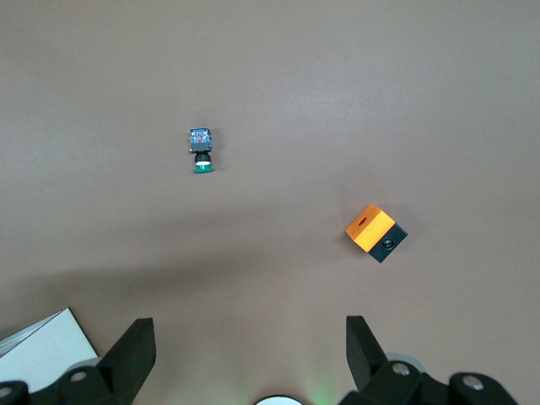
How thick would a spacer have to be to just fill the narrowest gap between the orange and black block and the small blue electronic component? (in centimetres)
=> 27cm
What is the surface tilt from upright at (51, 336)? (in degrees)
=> 1°
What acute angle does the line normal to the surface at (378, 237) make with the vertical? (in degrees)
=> 1°
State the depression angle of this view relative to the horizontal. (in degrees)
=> 80°
